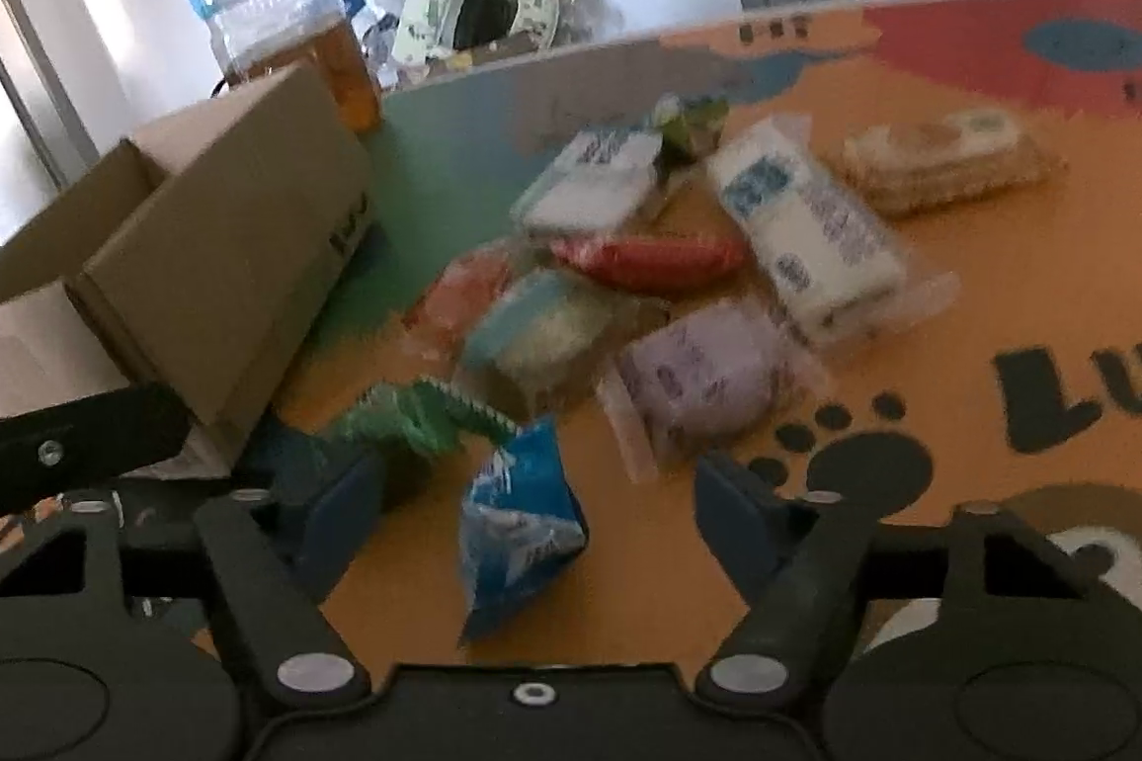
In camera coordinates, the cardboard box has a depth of 251 mm.
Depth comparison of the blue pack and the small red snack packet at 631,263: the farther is the small red snack packet.
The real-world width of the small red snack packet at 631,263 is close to 21 mm.
